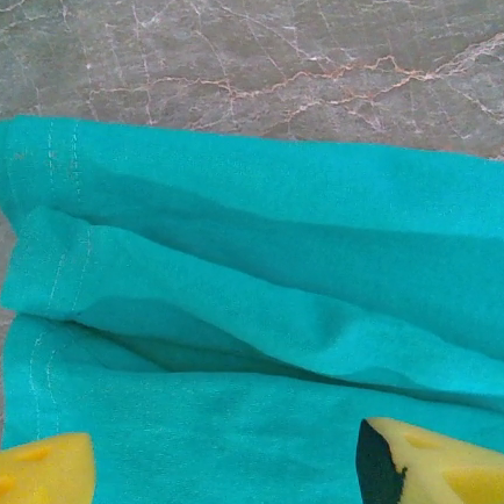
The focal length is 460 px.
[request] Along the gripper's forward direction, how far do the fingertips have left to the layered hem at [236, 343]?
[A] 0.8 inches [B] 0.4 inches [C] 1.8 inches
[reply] [C]
